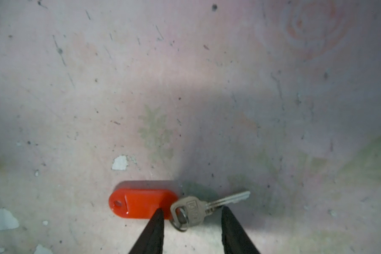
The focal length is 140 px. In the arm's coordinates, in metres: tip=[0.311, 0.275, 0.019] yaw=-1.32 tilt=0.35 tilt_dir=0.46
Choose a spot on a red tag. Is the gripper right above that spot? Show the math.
Red tag: pixel (143, 201)
Spot straight below the gripper: (190, 214)
Gap right in the picture ~ -0.031 m
Gap up in the picture ~ 0.007 m
Picture right, in the arm's axes = (cos(yaw), sin(yaw)) = (cos(-1.32), sin(-1.32)) = (0.248, -0.969)
Picture up, in the arm's axes = (-sin(yaw), cos(yaw)) = (0.969, 0.248)
Move = gap right * picture right + gap up * picture up = -0.031 * (0.248, -0.969) + 0.007 * (0.969, 0.248) = (-0.001, 0.032) m
Goal = tip + move = (0.311, 0.275) + (-0.001, 0.032) = (0.310, 0.307) m
Length of the move = sqrt((-0.001)**2 + 0.032**2) = 0.032 m
Lined up (within 0.02 m)? 0.032 >= 0.02, so no
